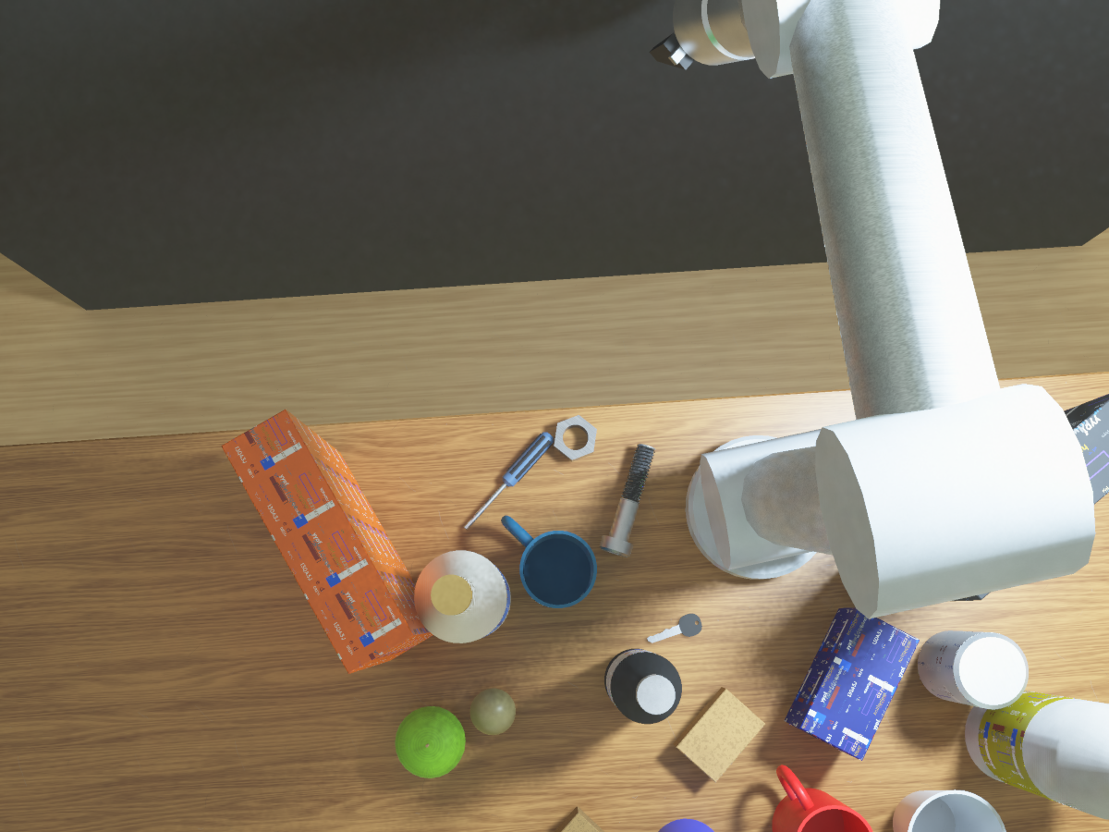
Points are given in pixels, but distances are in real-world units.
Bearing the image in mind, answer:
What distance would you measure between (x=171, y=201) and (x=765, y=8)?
1025mm

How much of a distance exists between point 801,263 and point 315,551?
1461 millimetres

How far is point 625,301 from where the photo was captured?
2.288 metres

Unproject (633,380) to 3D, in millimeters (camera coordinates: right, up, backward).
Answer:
(133, 60, -2269)

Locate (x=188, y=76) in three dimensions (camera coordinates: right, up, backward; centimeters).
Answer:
(-36.7, 34.0, -135.4)

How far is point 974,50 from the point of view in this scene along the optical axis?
56.24 inches

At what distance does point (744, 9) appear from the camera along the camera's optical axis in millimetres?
1001

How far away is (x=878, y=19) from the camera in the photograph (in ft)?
2.891

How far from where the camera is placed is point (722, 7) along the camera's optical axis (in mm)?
1038

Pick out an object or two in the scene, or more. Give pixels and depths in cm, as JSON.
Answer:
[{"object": "bolt", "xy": [628, 504], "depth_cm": 128.9}, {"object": "mug", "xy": [810, 804], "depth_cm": 118.0}]

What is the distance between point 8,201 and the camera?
169.7 cm

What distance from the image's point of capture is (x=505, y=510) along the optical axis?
4.306 feet

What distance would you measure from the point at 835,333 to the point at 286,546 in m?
1.455

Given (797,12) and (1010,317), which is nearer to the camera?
(797,12)

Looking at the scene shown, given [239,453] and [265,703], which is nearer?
[239,453]

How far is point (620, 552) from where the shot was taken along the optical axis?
1.278 meters

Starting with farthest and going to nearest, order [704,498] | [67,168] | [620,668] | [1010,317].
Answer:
[1010,317] → [67,168] → [704,498] → [620,668]

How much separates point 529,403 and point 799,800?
116.6cm
